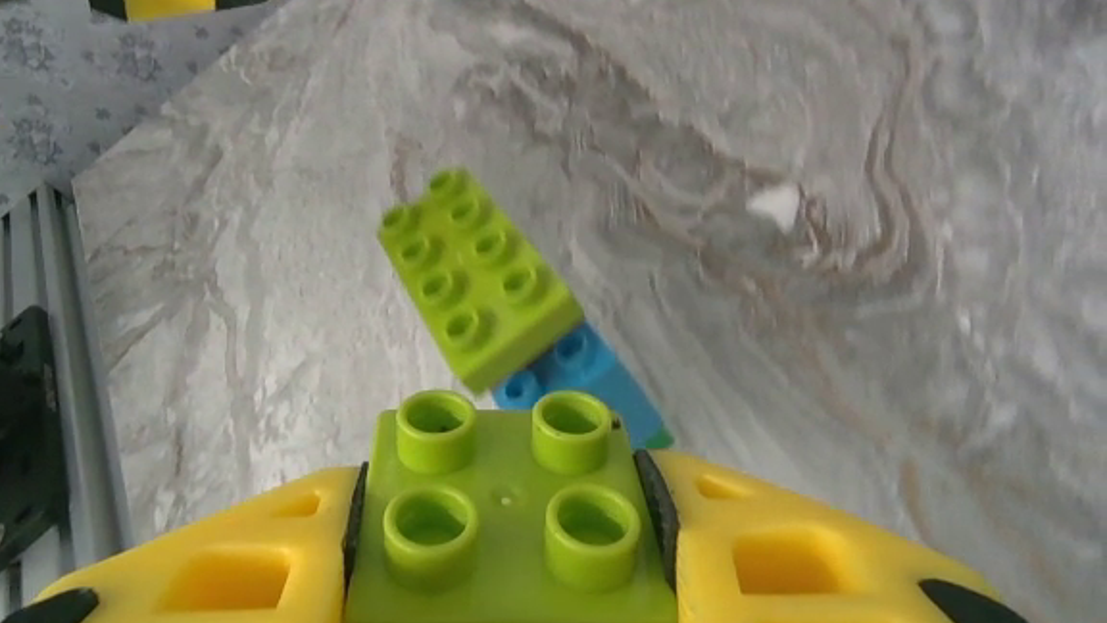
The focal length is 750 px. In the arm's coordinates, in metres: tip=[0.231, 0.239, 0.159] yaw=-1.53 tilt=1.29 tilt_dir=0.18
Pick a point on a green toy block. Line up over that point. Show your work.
Green toy block: pixel (489, 299)
Going straight down, the gripper lands at: (503, 502)
Gap right in the picture ≈ -0.020 m
Gap up in the picture ≈ 0.069 m
Picture right, in the arm's axes = (cos(yaw), sin(yaw)) = (cos(-1.53), sin(-1.53)) = (0.041, -0.999)
Picture up, in the arm's axes = (-sin(yaw), cos(yaw)) = (0.999, 0.041)
Move = gap right * picture right + gap up * picture up = -0.020 * (0.041, -0.999) + 0.069 * (0.999, 0.041) = (0.068, 0.023) m
Goal = tip + move = (0.231, 0.239) + (0.068, 0.023) = (0.299, 0.262) m
Length of the move = sqrt(0.068^2 + 0.023^2) = 0.072 m
Lined up before the move (within 0.02 m)? 0.072 >= 0.02, so no
